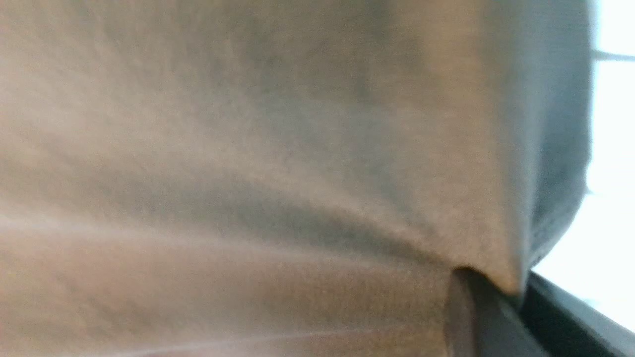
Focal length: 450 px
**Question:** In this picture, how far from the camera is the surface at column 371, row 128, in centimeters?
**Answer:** 12.4 cm

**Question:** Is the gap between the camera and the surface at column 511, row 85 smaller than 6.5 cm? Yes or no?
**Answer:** no

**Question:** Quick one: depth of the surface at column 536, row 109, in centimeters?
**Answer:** 11.5 cm

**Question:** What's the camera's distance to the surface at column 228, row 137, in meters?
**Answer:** 0.128 m

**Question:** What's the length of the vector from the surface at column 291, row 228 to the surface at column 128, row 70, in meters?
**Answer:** 0.063 m

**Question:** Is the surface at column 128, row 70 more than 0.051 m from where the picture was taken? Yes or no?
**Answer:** yes

